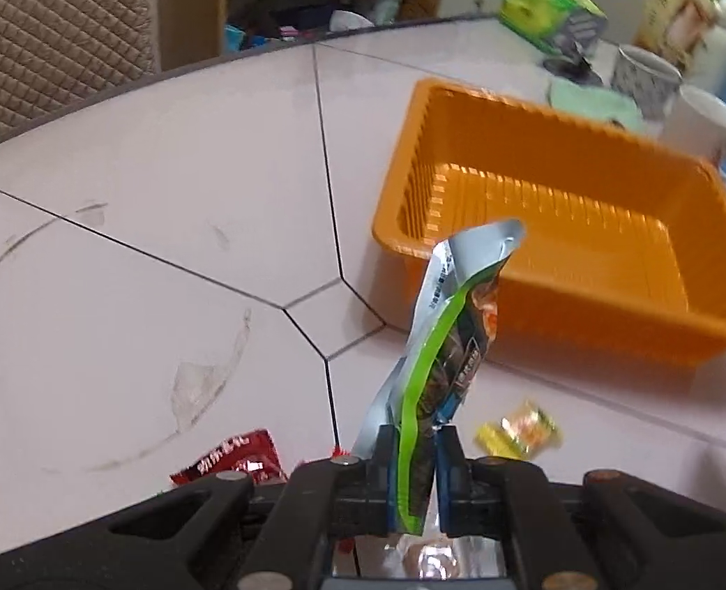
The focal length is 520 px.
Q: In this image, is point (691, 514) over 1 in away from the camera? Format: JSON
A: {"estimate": true}
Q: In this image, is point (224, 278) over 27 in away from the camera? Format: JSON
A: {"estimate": false}
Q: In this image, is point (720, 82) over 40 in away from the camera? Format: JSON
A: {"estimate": false}
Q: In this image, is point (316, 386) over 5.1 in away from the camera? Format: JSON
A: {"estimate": true}
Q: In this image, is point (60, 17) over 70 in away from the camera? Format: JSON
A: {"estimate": false}
